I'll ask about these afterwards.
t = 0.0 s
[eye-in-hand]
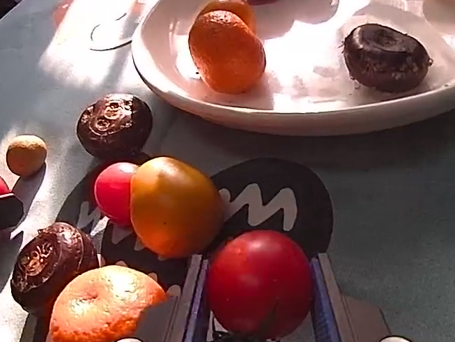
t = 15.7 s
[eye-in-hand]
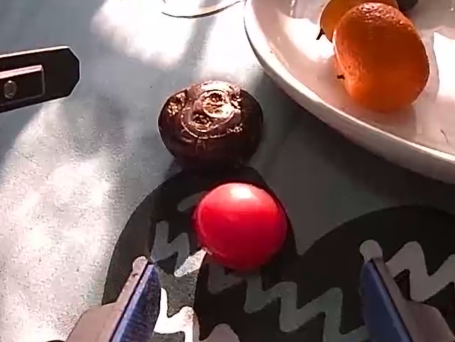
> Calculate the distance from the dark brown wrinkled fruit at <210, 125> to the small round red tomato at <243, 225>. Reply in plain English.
The estimated distance from the small round red tomato at <243, 225> to the dark brown wrinkled fruit at <210, 125> is 5.2 cm.
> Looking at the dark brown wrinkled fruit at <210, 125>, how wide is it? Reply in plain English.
To fit around the dark brown wrinkled fruit at <210, 125>, the fingers should spread 4.4 cm.
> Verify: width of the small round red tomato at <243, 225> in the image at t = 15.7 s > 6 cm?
nope
